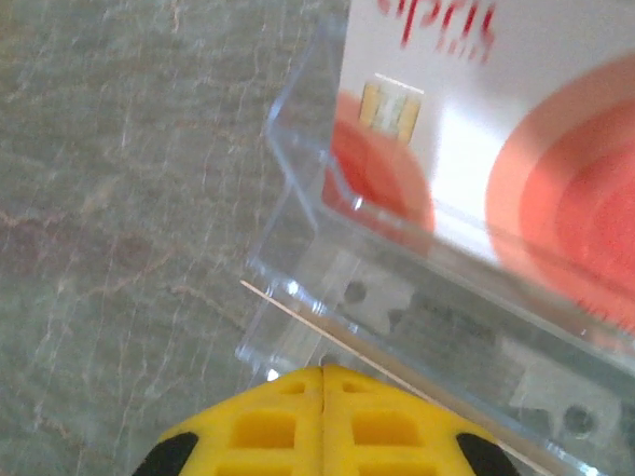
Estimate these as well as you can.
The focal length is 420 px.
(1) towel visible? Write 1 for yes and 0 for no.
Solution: 0
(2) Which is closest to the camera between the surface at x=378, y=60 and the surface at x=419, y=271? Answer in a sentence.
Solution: Of the surface at x=378, y=60 and the surface at x=419, y=271, the one in front from the camera's view is the surface at x=378, y=60.
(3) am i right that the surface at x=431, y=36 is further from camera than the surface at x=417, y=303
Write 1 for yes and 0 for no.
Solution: 0
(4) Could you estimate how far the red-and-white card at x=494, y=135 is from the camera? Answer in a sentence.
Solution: The red-and-white card at x=494, y=135 lies at roughly 6.3 cm from the camera.
